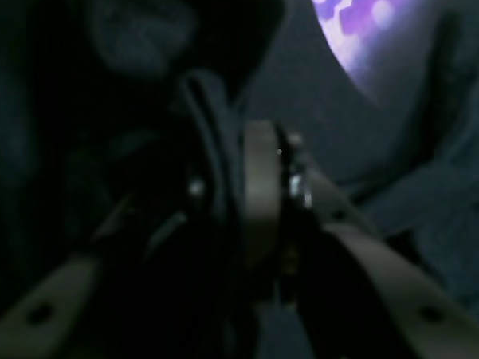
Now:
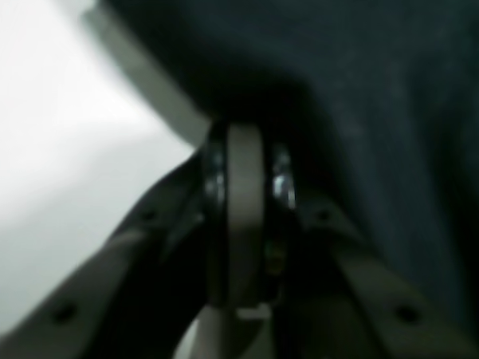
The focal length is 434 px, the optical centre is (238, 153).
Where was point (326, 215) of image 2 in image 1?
on the gripper
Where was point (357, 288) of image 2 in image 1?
on the gripper
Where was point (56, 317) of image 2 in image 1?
on the gripper
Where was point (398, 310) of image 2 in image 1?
on the gripper
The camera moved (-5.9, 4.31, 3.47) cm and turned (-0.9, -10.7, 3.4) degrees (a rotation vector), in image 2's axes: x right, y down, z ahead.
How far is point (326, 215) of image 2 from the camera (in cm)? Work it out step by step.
Same point in image 1: it moves with the camera, so can't triangulate
Depth ≈ 8.8 cm
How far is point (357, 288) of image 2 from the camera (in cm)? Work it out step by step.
Same point in image 1: it moves with the camera, so can't triangulate
Depth ≈ 6.8 cm
